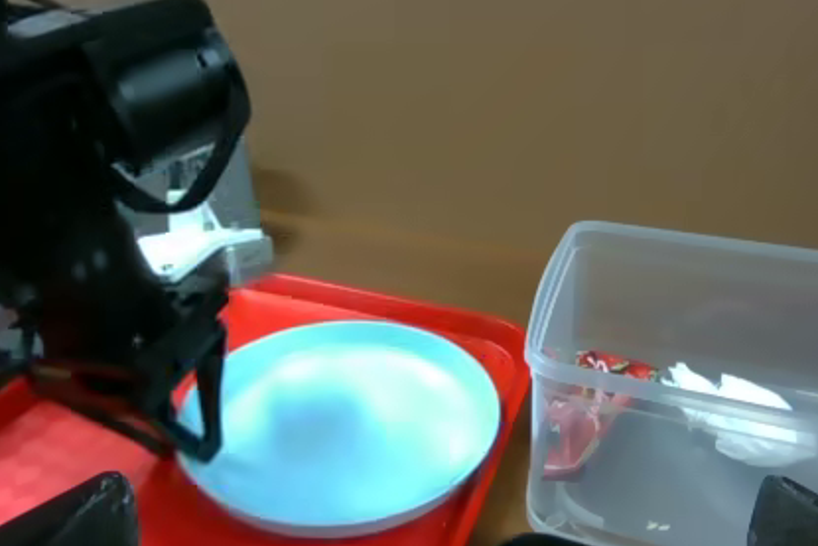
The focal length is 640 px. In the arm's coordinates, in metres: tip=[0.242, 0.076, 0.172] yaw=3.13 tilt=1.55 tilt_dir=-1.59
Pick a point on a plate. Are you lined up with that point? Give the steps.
Plate: pixel (351, 409)
Where the gripper would land, going straight down: below the picture
Error right in the picture ≈ -0.053 m
Error up in the picture ≈ 0.251 m
Picture right, in the arm's axes = (cos(yaw), sin(yaw)) = (cos(3.13), sin(3.13)) = (-1.000, 0.012)
Picture up, in the arm's axes = (-sin(yaw), cos(yaw)) = (-0.012, -1.000)
Move = error right × picture right + error up × picture up = -0.053 × (-1.000, 0.012) + 0.251 × (-0.012, -1.000) = (0.050, -0.252) m
Goal = tip + move = (0.242, 0.076) + (0.050, -0.252) = (0.292, -0.176) m
Distance to move = √(0.050² + (-0.252)²) = 0.257 m
Lined up (within 0.02 m)? 0.257 ≥ 0.02, so no
